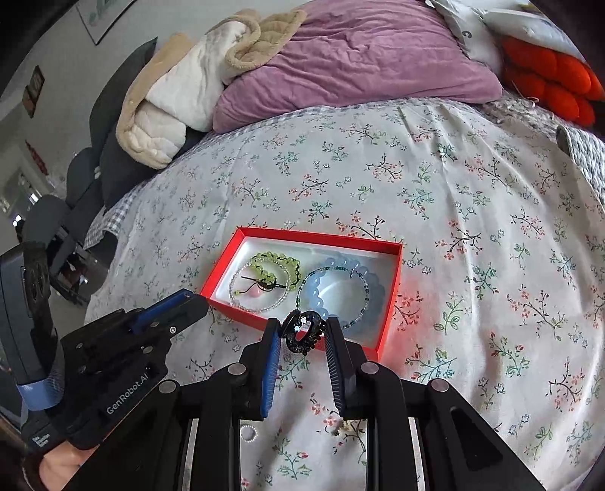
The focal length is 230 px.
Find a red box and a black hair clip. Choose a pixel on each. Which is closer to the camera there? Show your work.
Red box: pixel (307, 237), depth ≈ 22.3 cm
Black hair clip: pixel (293, 324), depth ≈ 12.1 cm
Compare the depths: 12.1 < 22.3
Closer: black hair clip
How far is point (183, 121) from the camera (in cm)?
55.0
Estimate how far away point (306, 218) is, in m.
0.30
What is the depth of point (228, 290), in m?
0.23
